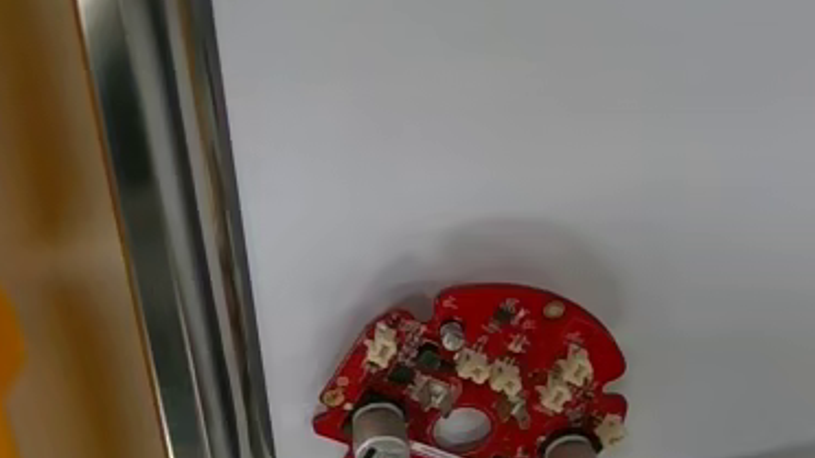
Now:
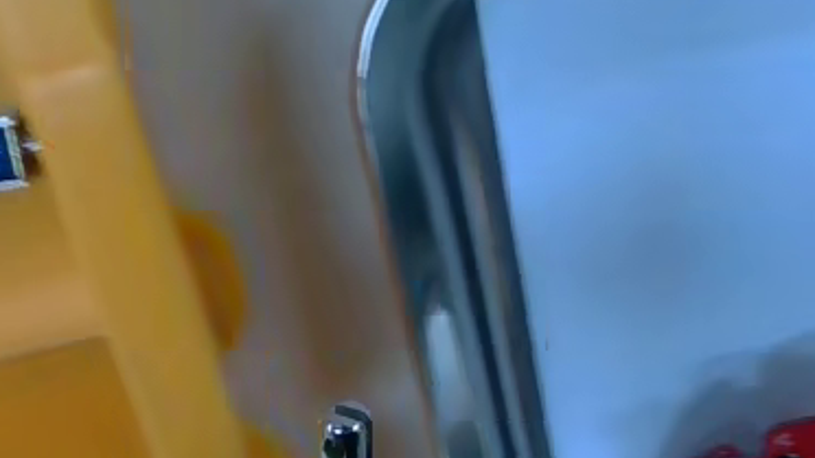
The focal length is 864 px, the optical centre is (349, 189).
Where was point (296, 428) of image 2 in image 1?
[14, 270]
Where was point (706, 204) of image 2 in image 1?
[395, 91]
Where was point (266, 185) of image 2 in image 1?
out of view
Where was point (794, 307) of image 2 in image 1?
[468, 192]
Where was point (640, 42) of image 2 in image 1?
out of view
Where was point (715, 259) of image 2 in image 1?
[402, 142]
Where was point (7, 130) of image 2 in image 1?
out of view
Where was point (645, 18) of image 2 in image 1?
out of view
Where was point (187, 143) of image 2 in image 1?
out of view
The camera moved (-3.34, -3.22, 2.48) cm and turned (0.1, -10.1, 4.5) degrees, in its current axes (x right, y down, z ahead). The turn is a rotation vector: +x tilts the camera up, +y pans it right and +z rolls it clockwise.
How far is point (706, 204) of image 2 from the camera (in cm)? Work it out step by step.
Same point in image 1: (395, 91)
Lens distortion: small
Without the rotation = (395, 91) rotated by (-0.1, 10.1, -4.5) degrees = (543, 81)
Disparity in x = 543 - 706 = -163 px
Pixels from centre = 543 - 349 = 194 px
Depth = (focal length · move right - pixels from centre · move ahead) / disparity = (864 · (-3.34) - 194 · 2.48) / (-163) = (-2885.76 - 481.12) / (-163) = -3366.88 / (-163) = 20.7 cm
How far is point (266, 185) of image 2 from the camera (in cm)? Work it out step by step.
Same point in image 1: out of view, so can't triangulate
Depth ≈ 20.5 cm
